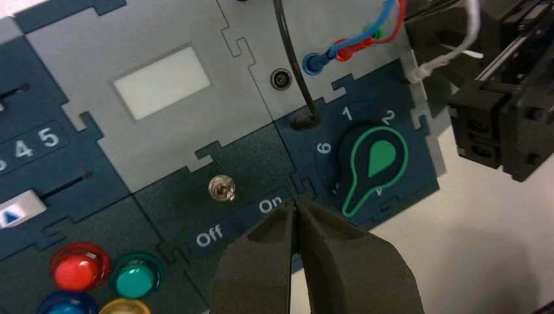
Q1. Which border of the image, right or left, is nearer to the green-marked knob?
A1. Right.

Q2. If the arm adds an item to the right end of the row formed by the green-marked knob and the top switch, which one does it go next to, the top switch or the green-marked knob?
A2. The green-marked knob.

